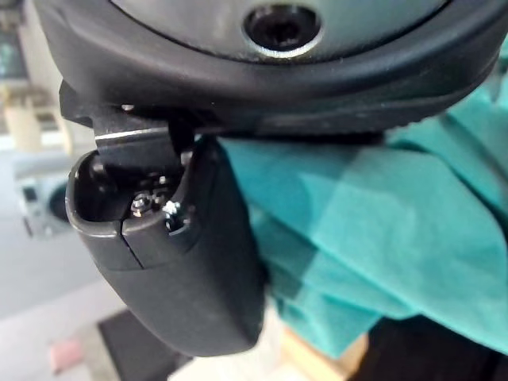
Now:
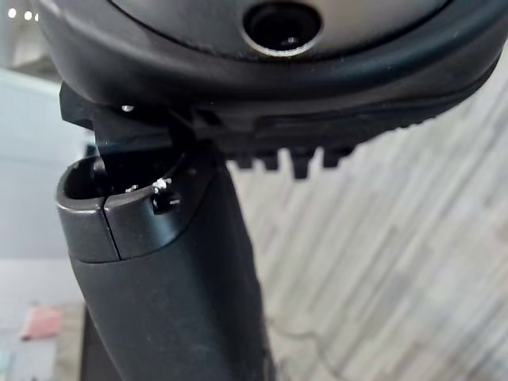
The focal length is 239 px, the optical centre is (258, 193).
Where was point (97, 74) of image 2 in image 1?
on the gripper
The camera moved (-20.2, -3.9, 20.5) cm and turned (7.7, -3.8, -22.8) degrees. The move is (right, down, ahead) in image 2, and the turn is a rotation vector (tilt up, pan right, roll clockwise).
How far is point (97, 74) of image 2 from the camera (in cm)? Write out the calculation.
Match in image 1: it moves with the camera, so can't triangulate
Estimated depth ~ 4.9 cm
